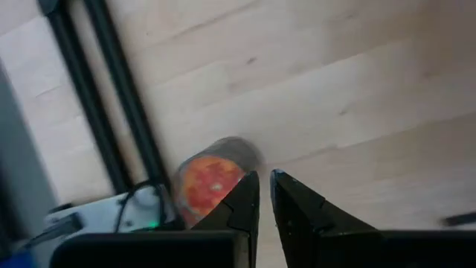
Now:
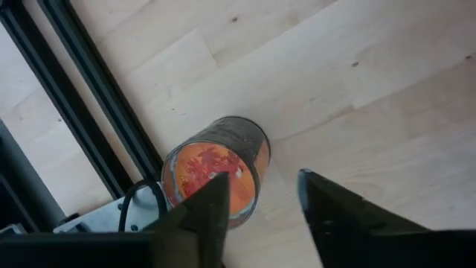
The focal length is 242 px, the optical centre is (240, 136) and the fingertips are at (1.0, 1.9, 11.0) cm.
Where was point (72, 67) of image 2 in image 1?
[101, 71]
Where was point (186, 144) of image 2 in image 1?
[199, 156]
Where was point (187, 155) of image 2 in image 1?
[197, 165]
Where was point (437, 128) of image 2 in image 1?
[401, 174]
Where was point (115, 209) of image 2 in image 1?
[113, 204]
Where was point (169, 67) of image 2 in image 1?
[188, 88]
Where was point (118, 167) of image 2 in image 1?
[123, 167]
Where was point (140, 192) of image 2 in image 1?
[141, 191]
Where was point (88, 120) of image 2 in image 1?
[106, 120]
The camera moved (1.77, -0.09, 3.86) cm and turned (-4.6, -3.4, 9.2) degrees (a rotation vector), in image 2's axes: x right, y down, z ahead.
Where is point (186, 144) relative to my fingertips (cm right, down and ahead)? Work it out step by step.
Same point in image 1: (199, 156)
Lens distortion: small
Corrected for the turn = (199, 156) rotated by (4.6, 3.4, -9.2) degrees = (216, 142)
Disparity in x = 216 - 186 = 30 px
Pixels from centre = 216 - 240 = -24 px
Depth = (focal length * move right - pixels from centre * move ahead) / disparity = (242 * 1.77 - (-24) * 3.86) / 30 = (428.34 - (-92.64)) / 30 = 520.98 / 30 = 17.4 cm
Right of the camera = (x - centre x) * depth / focal length = (186 - 240) * 17.4 / 242 = -3.9 cm
Down from the camera = (y - centre y) * depth / focal length = (144 - 136) * 17.4 / 242 = 0.6 cm
Offset = (right, down, depth) - fingertips = (-3.9, 0.6, 17.4) - (1.0, 1.9, 11.0) = (-4.9, -1.3, 6.4) cm
Is that point where the fingertips would close? no
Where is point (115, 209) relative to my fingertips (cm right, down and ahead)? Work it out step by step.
Same point in image 1: (113, 204)
Lens distortion: small
Corrected for the turn = (113, 204) rotated by (4.6, 3.4, -9.2) degrees = (143, 199)
Disparity in x = 143 - 115 = 28 px
Pixels from centre = 143 - 240 = -97 px
Depth = (focal length * move right - pixels from centre * move ahead) / disparity = (242 * 1.77 - (-97) * 3.86) / 28 = (428.34 - (-374.42)) / 28 = 802.76 / 28 = 28.7 cm
Right of the camera = (x - centre x) * depth / focal length = (115 - 240) * 28.7 / 242 = -14.8 cm
Down from the camera = (y - centre y) * depth / focal length = (209 - 136) * 28.7 / 242 = 8.7 cm
Offset = (right, down, depth) - fingertips = (-14.8, 8.7, 28.7) - (1.0, 1.9, 11.0) = (-15.8, 6.8, 17.7) cm
Is that point where the fingertips would close? no
